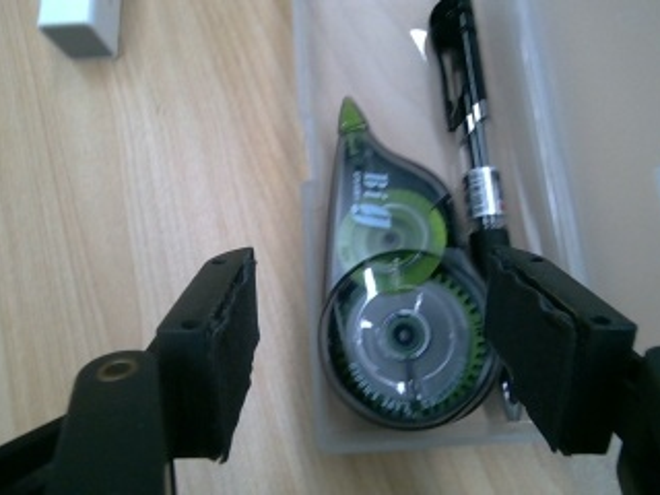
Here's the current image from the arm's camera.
What's the distance to the black pen at (463, 93) from the camera position (cm)? 14.8 centimetres
How far from the spot at pixel (419, 194) is the black pen at (463, 93) (cm)? 5.2 centimetres
Can you estimate how far the green-and-black correction tape roller at (401, 331) is from the spot at pixel (106, 114) (cm)? 13.2 centimetres
Depth to the green-and-black correction tape roller at (401, 331), please. (in cm) 10.7 centimetres
Distance of the spot at pixel (106, 114) from camera < 10 centimetres? Reply YES or NO. NO
